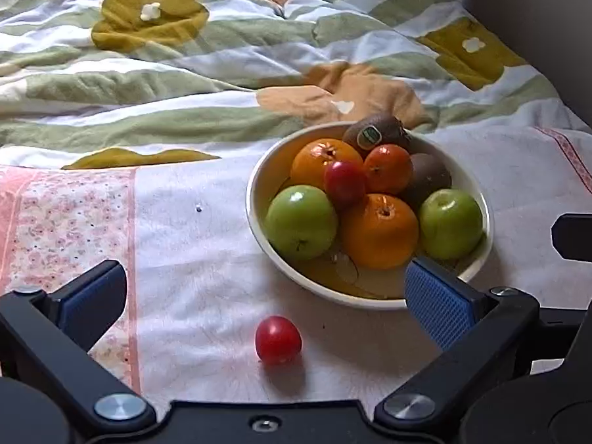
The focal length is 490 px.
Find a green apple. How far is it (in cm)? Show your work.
Location: (299, 219)
Opposite edges: (282, 190), (318, 254)
Apparent size = sqrt((318 - 282)**2 + (254 - 190)**2) = 73 px
Actual size ~ 5.3 cm
Distance from the camera = focal length * actual size / apparent size = 490 * 5.3 / 73 = 35.6 cm
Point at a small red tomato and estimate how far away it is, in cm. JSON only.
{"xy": [278, 341], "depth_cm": 29.6}
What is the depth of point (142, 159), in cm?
71.7
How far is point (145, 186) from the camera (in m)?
0.43
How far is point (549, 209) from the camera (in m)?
0.41
